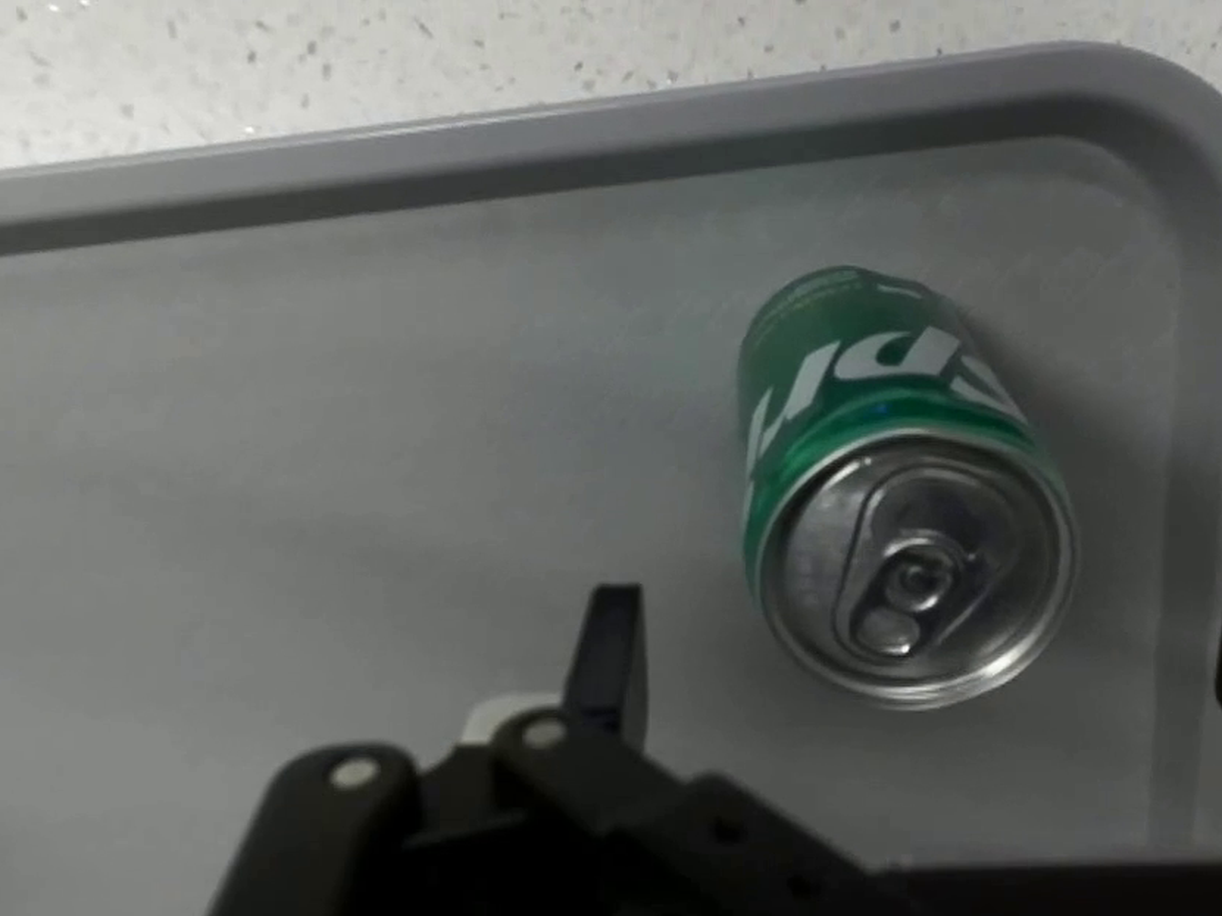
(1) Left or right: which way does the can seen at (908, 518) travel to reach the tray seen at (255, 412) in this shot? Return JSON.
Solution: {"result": "left"}
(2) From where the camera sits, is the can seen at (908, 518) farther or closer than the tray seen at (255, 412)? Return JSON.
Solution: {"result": "closer"}
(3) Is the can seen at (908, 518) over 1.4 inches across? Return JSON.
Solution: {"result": true}
